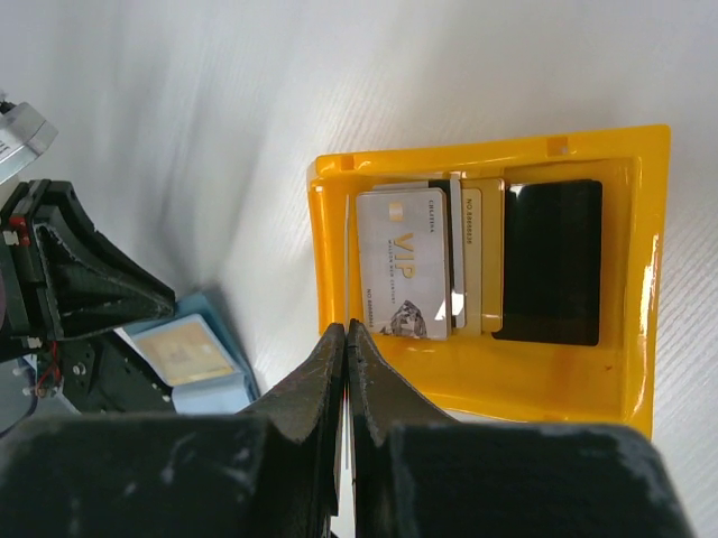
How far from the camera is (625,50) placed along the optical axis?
0.682 feet

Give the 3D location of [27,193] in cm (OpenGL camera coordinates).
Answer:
(-22.4, 5.4, -29.4)

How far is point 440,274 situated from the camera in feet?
0.830

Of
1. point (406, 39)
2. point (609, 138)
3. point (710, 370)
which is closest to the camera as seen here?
point (609, 138)

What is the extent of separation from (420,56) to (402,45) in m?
0.014

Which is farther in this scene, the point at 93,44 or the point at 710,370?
the point at 93,44

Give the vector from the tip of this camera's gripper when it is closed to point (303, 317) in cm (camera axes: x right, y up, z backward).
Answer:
(-3.8, -1.3, -18.0)

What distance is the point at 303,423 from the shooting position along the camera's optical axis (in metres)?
0.070

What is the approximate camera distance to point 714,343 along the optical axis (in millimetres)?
214

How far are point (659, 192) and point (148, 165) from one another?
14.51 inches

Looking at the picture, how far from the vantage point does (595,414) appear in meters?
0.181

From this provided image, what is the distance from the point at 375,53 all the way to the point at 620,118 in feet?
0.465

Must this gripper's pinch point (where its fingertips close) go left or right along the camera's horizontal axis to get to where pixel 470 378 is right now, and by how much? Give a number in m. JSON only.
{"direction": "right", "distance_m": 0.060}

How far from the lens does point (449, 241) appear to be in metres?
0.251

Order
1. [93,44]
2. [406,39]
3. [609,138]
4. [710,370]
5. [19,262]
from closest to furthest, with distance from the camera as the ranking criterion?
[609,138] → [710,370] → [406,39] → [19,262] → [93,44]

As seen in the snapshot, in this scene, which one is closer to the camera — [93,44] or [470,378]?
[470,378]

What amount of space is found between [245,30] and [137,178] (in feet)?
0.543

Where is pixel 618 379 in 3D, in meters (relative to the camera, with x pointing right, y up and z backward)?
(0.121, -0.050, -0.203)

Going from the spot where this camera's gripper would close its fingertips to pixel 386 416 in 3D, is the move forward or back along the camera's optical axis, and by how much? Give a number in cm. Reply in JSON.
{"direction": "back", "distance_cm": 7.4}

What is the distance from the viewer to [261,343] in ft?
1.160

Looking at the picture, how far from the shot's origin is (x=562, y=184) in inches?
8.76

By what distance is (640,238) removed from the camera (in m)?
0.157

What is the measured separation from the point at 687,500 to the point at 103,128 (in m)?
0.505

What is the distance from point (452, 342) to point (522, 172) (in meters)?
0.102

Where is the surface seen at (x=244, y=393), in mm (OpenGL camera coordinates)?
(-95, -100, -362)

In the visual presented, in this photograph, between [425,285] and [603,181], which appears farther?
[425,285]

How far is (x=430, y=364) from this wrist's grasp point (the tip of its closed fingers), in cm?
10.3
